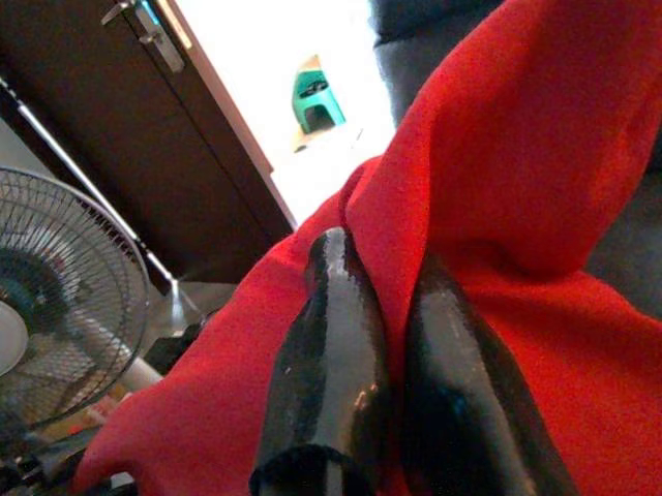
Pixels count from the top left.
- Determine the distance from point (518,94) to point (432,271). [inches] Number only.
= 1.5
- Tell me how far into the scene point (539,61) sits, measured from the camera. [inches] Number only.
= 2.9
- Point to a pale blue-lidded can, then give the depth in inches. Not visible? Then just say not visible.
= not visible
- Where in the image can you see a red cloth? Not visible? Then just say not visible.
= (518,155)
